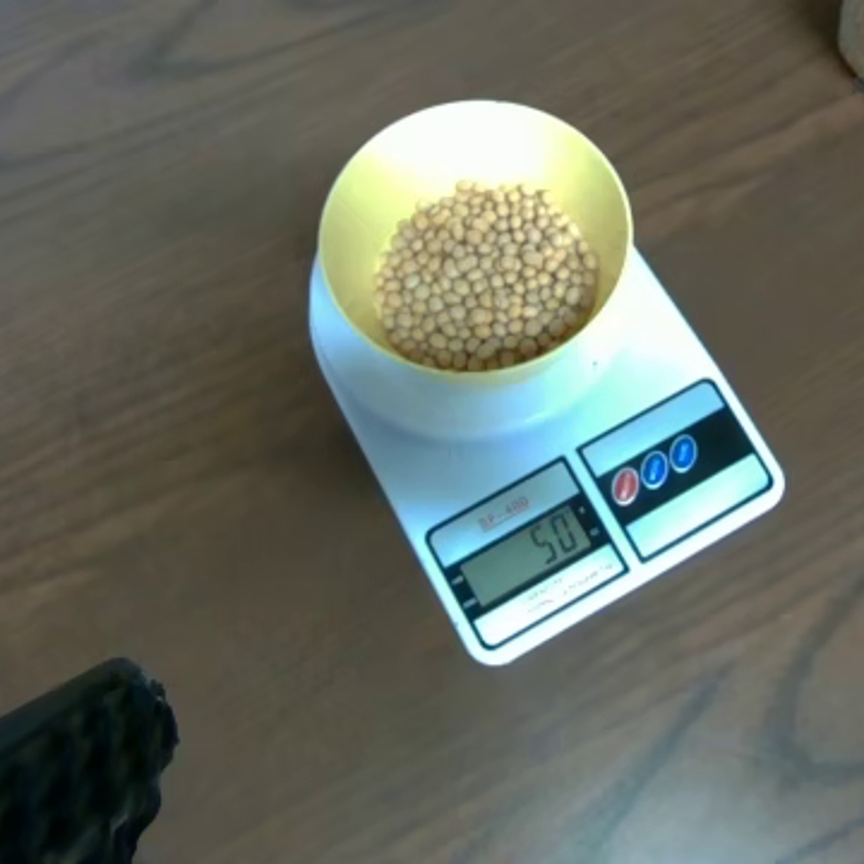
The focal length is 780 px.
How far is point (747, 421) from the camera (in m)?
0.339
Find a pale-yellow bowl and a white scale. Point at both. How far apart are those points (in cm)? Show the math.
Pale-yellow bowl: pixel (490, 142), depth ≈ 32.7 cm
White scale: pixel (560, 502), depth ≈ 32.7 cm
Offset in the image plane ≈ 15.4 cm
Depth offset = 32.7 - 32.7 = 0.0 cm
Total distance = sqrt(offset in the image plane^2 + depth offset^2) = sqrt(15.4^2 + 0.0^2) = 15.4 cm
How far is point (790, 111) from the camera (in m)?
0.409
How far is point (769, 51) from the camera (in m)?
0.422
